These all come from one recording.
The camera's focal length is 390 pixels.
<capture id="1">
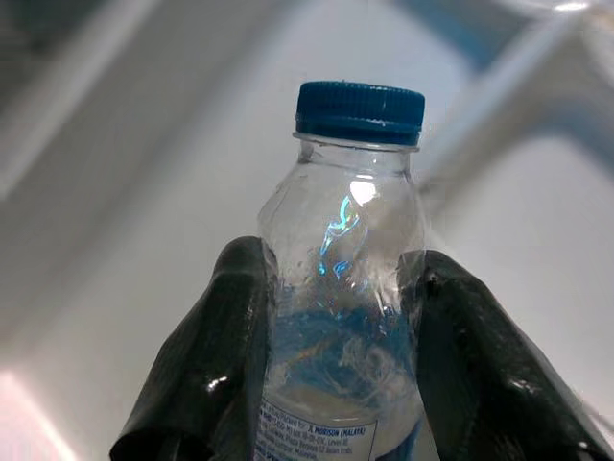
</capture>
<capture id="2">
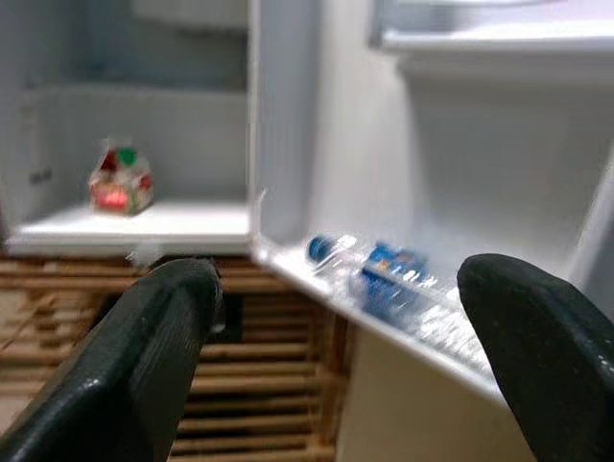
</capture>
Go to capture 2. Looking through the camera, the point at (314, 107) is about 39.4cm away.
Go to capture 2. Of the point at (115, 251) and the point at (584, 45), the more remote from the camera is the point at (115, 251).
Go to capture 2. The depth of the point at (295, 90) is 38.2cm.
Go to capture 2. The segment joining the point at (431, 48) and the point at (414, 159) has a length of 9.0cm.
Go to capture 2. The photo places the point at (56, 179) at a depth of 59.7cm.
